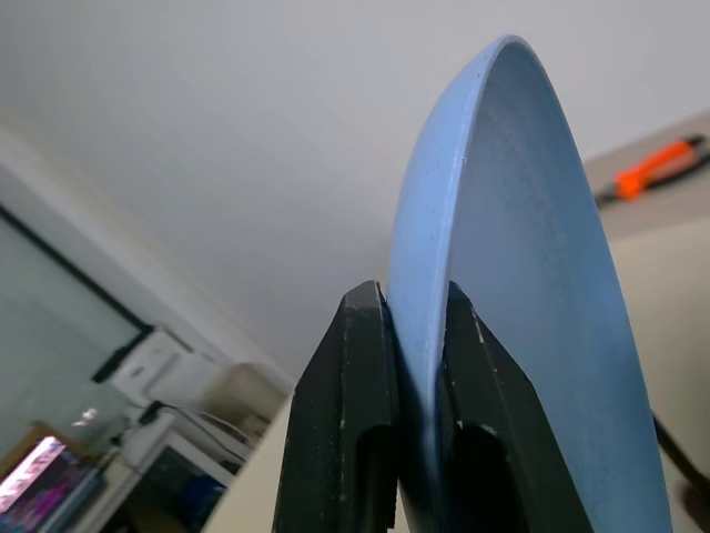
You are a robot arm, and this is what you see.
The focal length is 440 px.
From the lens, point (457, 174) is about 7.2 centimetres away.
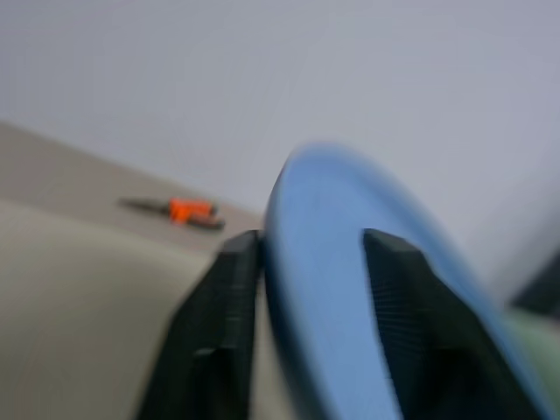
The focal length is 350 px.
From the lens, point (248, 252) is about 8.3 centimetres away.
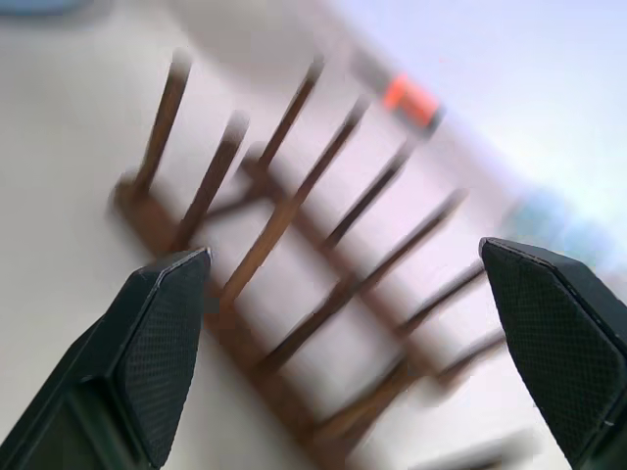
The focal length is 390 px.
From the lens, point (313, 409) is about 17.1 centimetres away.
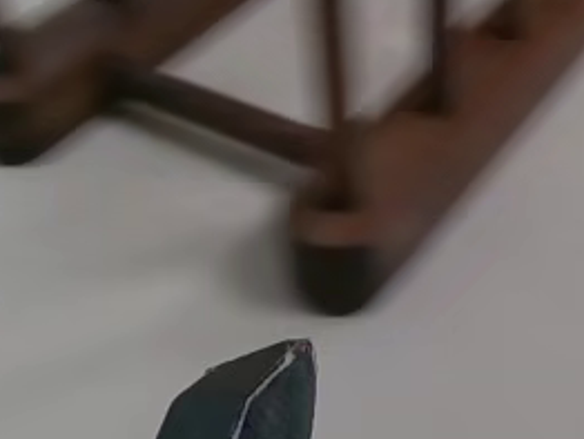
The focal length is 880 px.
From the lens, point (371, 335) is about 17.2 centimetres away.
